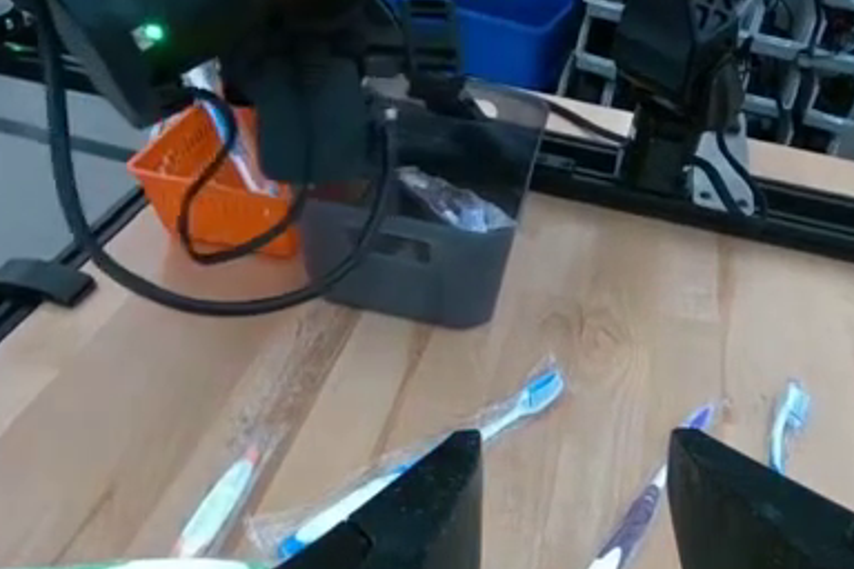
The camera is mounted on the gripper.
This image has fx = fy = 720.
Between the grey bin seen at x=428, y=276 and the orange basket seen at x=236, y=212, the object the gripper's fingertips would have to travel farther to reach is the orange basket.
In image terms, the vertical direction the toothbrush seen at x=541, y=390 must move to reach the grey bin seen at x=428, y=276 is up.
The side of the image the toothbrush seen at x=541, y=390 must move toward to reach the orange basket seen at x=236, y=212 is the left.
